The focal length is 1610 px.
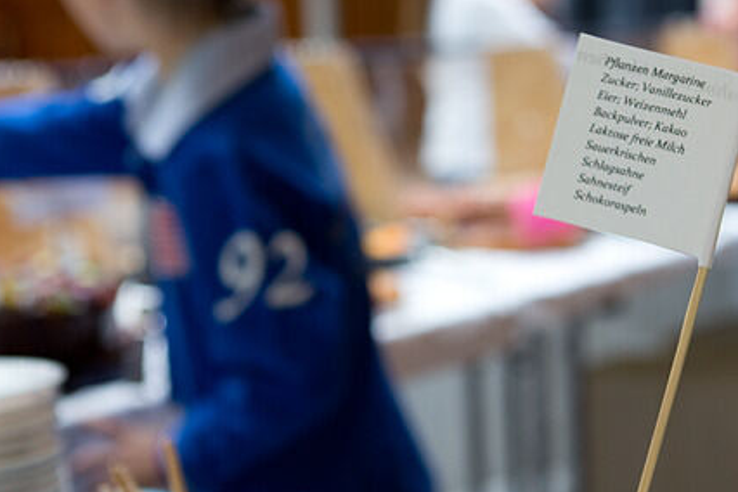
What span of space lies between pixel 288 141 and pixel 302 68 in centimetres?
214

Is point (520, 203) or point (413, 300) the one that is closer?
point (413, 300)

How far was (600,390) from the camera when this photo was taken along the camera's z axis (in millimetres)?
4166

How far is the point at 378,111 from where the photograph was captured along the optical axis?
447cm

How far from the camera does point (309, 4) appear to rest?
45.1 ft

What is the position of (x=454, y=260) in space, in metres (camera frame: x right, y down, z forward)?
(0.19, 0.03, 3.59)

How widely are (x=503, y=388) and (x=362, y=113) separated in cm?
80

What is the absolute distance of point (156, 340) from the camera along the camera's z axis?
2665 mm

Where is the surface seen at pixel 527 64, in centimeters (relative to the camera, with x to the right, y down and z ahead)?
(44, -50, 449)

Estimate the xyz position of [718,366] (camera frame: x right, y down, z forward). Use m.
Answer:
(0.91, 0.31, 4.17)

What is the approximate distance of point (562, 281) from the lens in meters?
3.33

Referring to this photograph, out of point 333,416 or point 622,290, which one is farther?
point 622,290

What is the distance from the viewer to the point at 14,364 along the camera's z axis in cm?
155

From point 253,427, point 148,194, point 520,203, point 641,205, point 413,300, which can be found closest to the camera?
point 641,205

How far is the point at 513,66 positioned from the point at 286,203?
8.49 feet

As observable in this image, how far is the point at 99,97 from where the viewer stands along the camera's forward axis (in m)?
2.38

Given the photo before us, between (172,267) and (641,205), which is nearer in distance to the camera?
(641,205)

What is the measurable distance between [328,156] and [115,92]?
1.34ft

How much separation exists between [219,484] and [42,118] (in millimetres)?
736

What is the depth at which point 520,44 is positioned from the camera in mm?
4849

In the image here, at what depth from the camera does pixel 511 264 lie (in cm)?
353

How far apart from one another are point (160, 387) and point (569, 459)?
2.05 metres

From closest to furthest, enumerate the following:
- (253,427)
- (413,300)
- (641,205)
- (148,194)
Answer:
(641,205) < (253,427) < (148,194) < (413,300)
